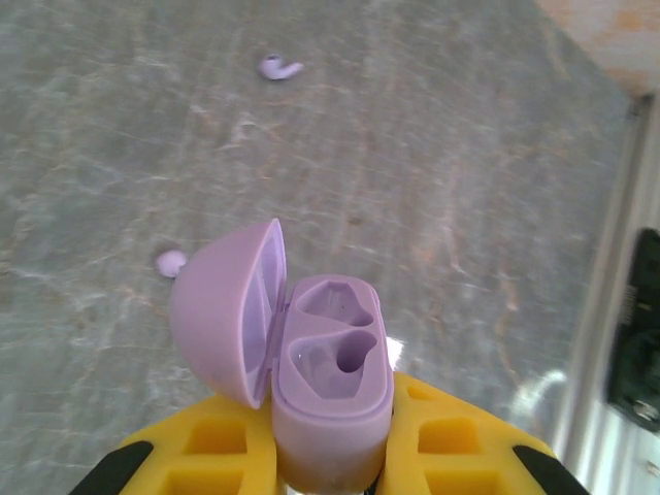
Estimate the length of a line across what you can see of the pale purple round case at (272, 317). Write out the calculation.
Real size: about 4.5 cm
Edge pixels: (210, 244), (384, 448)
Apparent size = sqrt((384 - 210)^2 + (448 - 244)^2) = 268 px
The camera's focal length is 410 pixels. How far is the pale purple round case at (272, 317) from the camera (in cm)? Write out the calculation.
Depth = focal length * real size / apparent size = 410 * 4.5 / 268 = 6.9 cm
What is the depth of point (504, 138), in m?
0.377
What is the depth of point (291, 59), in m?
0.300
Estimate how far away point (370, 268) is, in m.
0.289
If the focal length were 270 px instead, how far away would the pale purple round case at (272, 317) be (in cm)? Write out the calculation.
Depth = focal length * real size / apparent size = 270 * 4.5 / 268 = 4.5 cm
